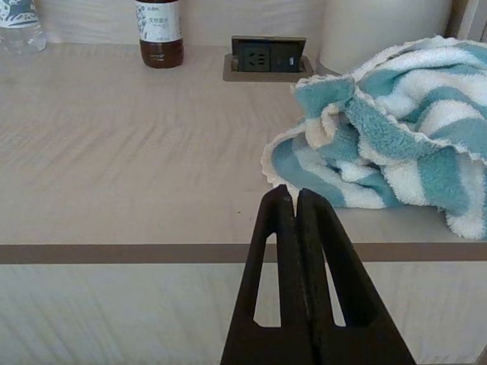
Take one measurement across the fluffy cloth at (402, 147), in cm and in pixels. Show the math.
Physical size ≈ 14.8 cm
Endpoints: (388, 206), (429, 39)
Size in pixels = √((429 − 388)² + (206 − 39)²) = 172 px
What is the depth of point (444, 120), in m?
0.280
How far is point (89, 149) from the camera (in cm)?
42.7
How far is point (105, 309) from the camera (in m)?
0.340
